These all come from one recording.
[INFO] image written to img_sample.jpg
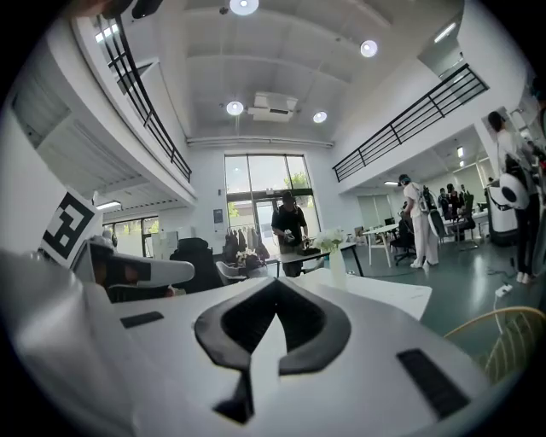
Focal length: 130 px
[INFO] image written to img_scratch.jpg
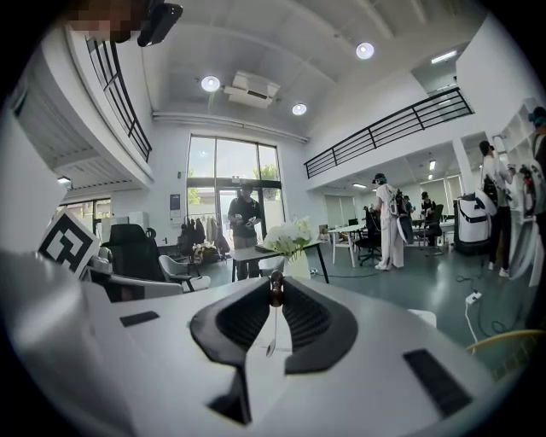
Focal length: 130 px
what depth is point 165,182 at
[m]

3.0 m

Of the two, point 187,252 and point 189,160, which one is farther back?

Point 189,160

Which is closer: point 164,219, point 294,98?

Point 164,219

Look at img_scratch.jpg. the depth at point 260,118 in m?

4.4 m

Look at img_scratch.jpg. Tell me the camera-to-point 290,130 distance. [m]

5.1 m

